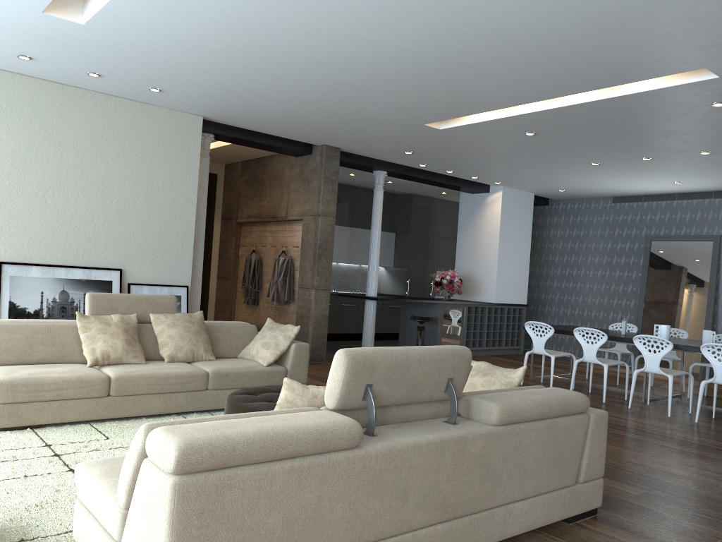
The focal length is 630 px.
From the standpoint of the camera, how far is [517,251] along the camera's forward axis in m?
11.3

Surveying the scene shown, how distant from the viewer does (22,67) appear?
5949mm

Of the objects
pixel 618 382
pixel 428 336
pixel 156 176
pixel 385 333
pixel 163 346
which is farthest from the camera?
pixel 385 333

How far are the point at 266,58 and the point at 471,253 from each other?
22.9ft

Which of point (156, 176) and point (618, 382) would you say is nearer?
point (156, 176)

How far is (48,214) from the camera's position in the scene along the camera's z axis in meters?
6.38

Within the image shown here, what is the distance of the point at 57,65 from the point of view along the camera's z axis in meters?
5.81

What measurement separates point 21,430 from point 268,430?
2998 mm

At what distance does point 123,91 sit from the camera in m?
6.55

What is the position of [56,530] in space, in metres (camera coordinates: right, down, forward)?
(-1.36, 1.16, 2.79)

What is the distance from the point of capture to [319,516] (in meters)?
2.26

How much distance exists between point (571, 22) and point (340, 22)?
1544mm

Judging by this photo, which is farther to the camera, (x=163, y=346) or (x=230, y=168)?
(x=230, y=168)

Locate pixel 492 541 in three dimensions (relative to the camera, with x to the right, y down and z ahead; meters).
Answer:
(0.61, 1.25, 2.90)

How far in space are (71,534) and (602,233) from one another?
10.5 meters

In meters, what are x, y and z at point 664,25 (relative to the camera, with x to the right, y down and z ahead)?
(1.96, -1.58, 4.03)

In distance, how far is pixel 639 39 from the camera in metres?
4.29

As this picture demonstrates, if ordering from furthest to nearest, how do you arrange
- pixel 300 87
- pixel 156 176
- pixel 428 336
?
pixel 428 336, pixel 156 176, pixel 300 87

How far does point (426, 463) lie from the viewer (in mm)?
2597

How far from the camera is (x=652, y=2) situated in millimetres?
3732

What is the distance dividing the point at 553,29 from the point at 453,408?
2.76 metres

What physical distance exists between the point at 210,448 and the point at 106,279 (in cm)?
528

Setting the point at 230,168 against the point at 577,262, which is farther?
the point at 577,262
